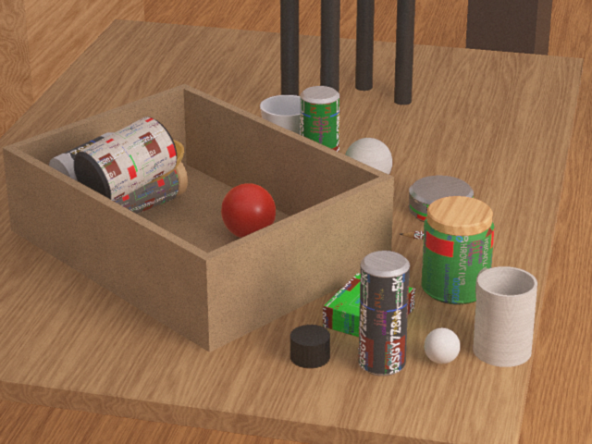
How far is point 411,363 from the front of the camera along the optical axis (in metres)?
1.677

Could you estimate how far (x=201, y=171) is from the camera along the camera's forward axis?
209.9 centimetres

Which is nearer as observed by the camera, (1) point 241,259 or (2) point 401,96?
(1) point 241,259

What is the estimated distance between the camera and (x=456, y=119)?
2.262m

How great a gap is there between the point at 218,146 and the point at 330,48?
0.753 ft

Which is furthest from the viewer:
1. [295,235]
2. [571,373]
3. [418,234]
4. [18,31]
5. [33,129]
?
[18,31]

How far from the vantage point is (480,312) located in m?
1.660

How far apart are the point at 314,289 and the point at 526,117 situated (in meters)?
0.629

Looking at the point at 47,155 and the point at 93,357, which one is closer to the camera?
the point at 93,357

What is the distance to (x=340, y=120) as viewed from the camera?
225.9cm

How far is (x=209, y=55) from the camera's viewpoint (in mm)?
2494

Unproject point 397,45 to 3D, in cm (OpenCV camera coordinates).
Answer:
(15.4, -26.8, 227.1)

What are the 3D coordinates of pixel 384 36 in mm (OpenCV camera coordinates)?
(251, -526, 4239)

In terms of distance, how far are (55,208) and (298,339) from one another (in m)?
0.381

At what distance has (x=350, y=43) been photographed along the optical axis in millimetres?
2537

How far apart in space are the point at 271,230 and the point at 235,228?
0.202m

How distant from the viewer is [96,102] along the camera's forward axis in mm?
2322
